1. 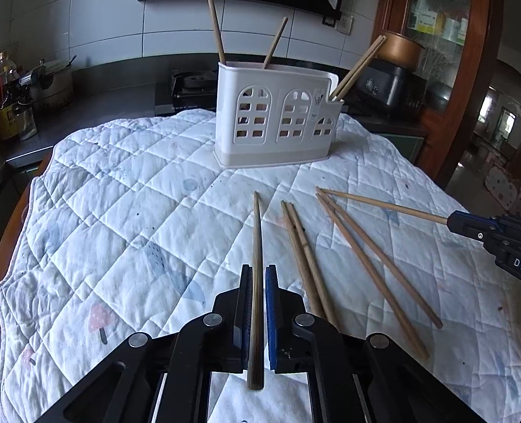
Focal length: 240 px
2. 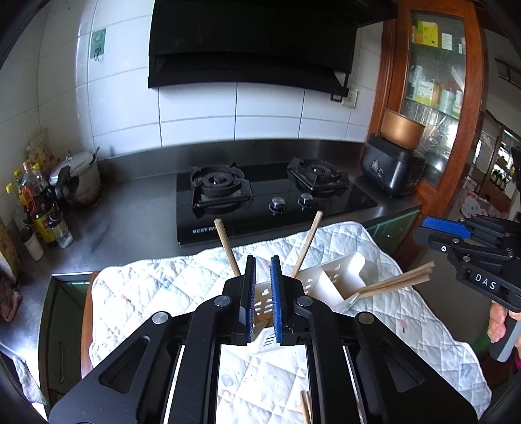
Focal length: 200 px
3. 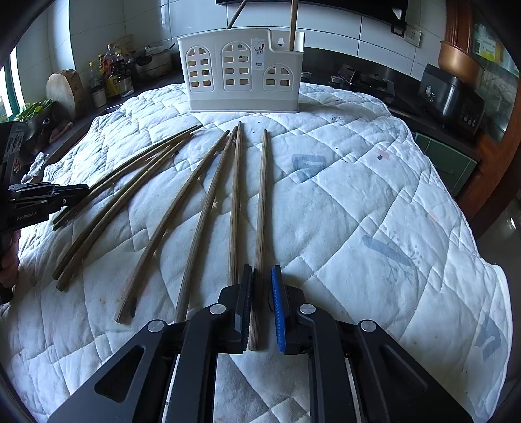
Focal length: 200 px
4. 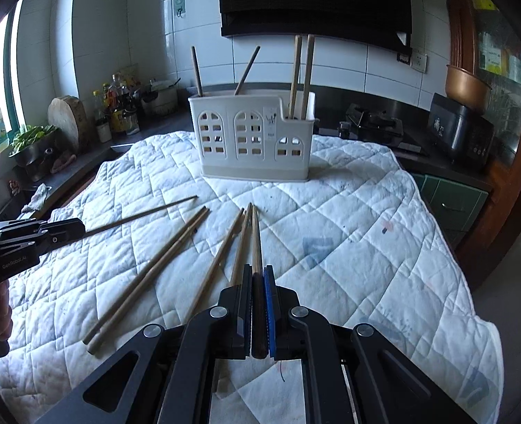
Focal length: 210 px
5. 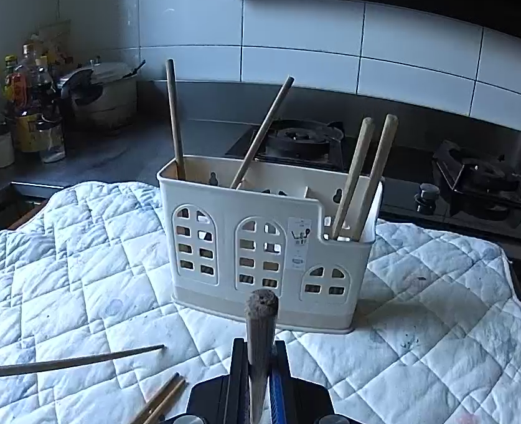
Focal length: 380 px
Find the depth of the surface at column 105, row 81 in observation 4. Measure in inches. 29.2
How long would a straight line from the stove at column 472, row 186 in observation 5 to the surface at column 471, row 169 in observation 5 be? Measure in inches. 1.4
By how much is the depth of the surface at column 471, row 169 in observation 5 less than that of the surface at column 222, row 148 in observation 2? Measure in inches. 4.4
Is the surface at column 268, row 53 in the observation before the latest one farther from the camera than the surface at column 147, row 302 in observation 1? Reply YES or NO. YES
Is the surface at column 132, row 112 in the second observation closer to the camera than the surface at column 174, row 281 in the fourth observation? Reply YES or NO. NO
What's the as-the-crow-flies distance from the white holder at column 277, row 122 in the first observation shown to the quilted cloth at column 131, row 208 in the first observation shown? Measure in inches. 8.6
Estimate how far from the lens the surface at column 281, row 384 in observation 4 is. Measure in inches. 5.0
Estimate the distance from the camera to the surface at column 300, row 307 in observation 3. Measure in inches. 3.1
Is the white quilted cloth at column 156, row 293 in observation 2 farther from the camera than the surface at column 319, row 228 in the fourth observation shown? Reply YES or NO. YES
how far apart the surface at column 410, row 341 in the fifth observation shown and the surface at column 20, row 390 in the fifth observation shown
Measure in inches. 15.0
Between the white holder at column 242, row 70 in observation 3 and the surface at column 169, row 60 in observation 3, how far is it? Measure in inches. 34.2
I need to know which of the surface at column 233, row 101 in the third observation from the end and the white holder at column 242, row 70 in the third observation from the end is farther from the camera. surface at column 233, row 101 in the third observation from the end
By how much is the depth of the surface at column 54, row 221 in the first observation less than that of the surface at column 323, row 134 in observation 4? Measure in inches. 15.7
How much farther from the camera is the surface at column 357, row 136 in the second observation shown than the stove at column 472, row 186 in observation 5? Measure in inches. 14.2
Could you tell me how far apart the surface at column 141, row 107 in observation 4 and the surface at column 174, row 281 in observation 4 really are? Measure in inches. 38.1
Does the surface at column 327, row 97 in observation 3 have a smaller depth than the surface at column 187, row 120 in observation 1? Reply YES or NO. YES
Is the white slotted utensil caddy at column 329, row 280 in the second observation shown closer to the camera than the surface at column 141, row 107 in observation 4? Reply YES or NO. YES
